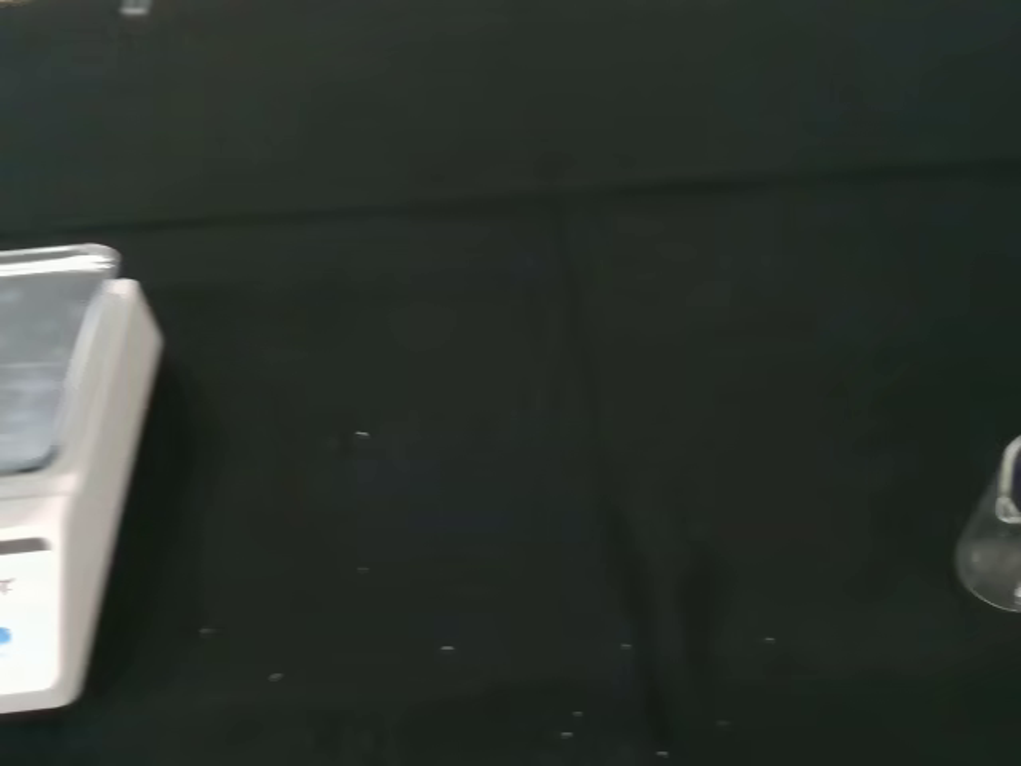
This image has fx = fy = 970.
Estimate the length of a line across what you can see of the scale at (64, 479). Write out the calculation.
Real size ≈ 24.2 cm
Edges: (81, 244), (81, 693)
Size in pixels = 693 - 244 = 449 px
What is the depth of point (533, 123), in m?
0.749
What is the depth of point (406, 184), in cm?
70.3
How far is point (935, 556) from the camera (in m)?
0.494
